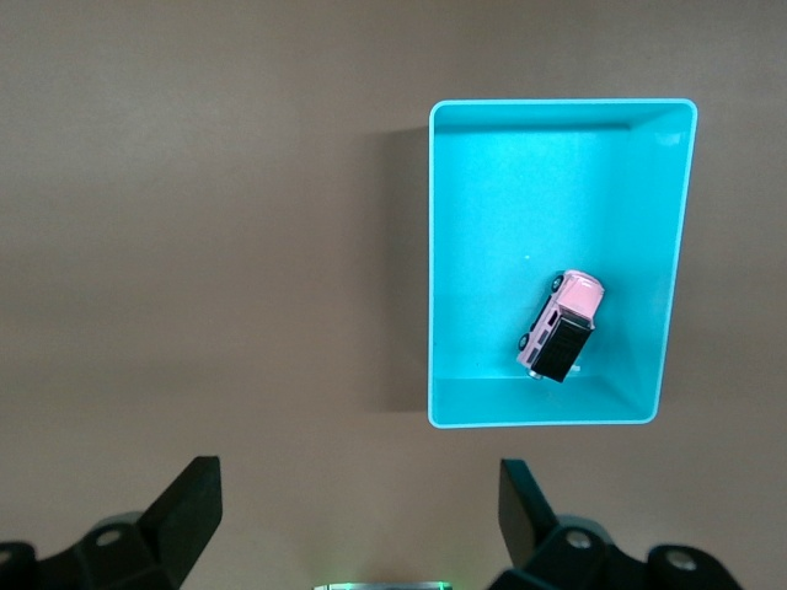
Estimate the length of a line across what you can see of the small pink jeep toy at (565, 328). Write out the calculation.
True size ≈ 5.8 cm
Edge pixels: (540, 314), (586, 340)
Apparent size = √((586 − 540)² + (340 − 314)²) = 53 px
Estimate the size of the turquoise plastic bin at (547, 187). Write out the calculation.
True size ≈ 32.1 cm
Edge pixels: (561, 422), (563, 99)
Apparent size = √((563 − 561)² + (422 − 99)²) = 323 px
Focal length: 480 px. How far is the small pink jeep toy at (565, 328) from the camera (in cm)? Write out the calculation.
Depth = focal length × true size ÷ apparent size = 480 × 5.8 ÷ 53 = 52.5 cm
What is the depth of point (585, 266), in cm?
55.9
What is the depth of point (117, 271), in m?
0.548
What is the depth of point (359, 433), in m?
0.607
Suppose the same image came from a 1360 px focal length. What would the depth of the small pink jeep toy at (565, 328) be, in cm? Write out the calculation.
Depth = focal length × true size ÷ apparent size = 1360 × 5.8 ÷ 53 = 148.8 cm
